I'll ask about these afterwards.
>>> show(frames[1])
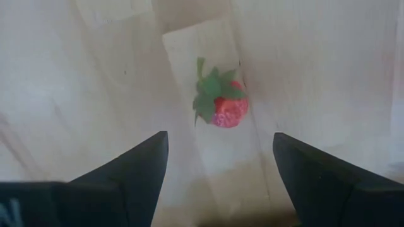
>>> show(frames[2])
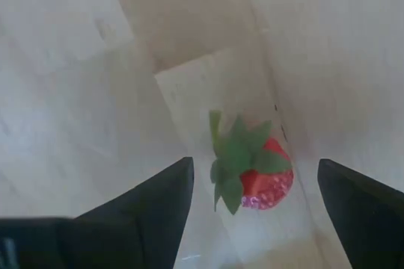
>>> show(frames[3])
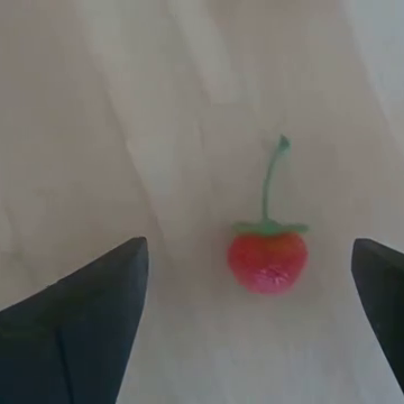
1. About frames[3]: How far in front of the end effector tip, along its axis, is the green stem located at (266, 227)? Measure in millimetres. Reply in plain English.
Only counting the approach direction, the green stem located at (266, 227) is forward of the fingertip plane by 25 mm.
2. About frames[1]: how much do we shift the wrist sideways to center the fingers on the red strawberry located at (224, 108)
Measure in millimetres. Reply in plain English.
Measured left/right from the fingertips, the red strawberry located at (224, 108) sits 3 mm to the right.
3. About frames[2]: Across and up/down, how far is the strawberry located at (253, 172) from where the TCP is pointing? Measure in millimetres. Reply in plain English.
The alignment correction needed for the strawberry located at (253, 172) in the gripper's frame is 3 mm to the left and 10 mm up.
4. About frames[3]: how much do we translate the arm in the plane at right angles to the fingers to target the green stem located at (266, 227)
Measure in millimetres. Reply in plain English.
Lining the jaws up with the green stem located at (266, 227) requires a translation of 10 mm to the right and 1 mm up.
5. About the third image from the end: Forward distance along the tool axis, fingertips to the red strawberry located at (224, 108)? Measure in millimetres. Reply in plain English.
Along the tool axis, the red strawberry located at (224, 108) sits beyond the tool tip by 16 mm.
